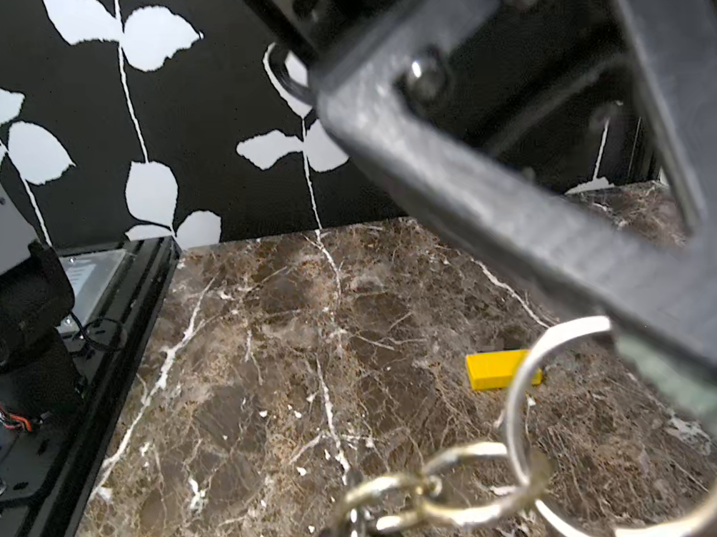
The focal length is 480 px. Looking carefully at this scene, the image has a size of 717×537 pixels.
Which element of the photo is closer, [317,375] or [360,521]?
[360,521]

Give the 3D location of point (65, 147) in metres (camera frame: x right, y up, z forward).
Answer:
(-0.393, 0.150, 0.638)

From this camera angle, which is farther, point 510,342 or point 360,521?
point 510,342

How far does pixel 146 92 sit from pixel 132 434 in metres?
0.409

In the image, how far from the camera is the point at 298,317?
518 millimetres

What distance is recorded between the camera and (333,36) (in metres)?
0.095

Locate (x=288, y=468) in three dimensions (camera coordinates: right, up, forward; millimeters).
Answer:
(-54, -144, 369)

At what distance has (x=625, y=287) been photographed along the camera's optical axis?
61 millimetres

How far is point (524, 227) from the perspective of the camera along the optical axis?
70 mm

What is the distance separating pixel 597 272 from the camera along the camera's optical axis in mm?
63

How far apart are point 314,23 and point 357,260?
0.514 meters

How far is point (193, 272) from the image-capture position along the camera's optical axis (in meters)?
0.616

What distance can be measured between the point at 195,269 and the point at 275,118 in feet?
0.708

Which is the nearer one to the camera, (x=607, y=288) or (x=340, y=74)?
(x=607, y=288)

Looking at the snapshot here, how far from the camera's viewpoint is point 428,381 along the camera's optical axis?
43.0 centimetres

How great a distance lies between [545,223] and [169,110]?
0.651 m

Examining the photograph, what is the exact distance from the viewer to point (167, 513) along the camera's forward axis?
0.346 metres

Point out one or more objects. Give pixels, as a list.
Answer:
- large split ring (631, 446)
